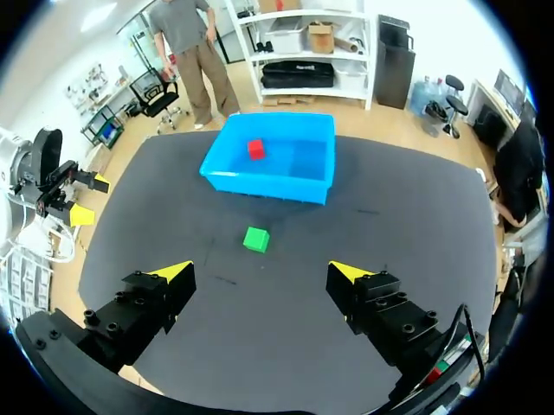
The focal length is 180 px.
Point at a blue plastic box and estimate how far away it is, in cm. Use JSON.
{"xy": [297, 168], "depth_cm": 35.6}
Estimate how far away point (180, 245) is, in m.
0.330
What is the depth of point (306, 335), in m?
0.215
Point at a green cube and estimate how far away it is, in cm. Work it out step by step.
Location: (256, 239)
Edge pixels: (245, 236), (267, 242)
Size in pixels = √((267 − 245)² + (242 − 236)²) = 23 px
Real size ≈ 3.6 cm
Distance = focal length × real size ÷ size in pixels = 180 × 3.6 ÷ 23 = 28.2 cm
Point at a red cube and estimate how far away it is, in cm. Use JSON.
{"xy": [256, 151], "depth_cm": 36.7}
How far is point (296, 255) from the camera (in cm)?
28.0
